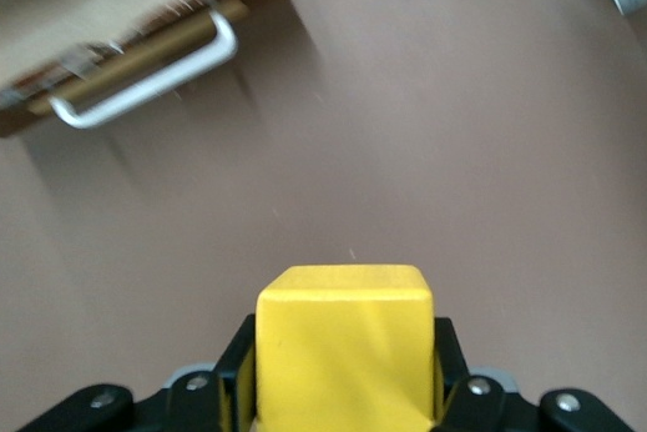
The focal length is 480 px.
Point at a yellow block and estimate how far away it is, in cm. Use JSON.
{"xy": [344, 330], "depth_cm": 13.4}
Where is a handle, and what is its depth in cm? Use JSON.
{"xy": [222, 49], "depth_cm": 43.2}
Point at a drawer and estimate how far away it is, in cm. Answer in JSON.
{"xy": [97, 3], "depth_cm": 43.9}
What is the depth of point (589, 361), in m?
0.571
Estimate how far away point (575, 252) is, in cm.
57.0
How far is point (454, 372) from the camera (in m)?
0.122
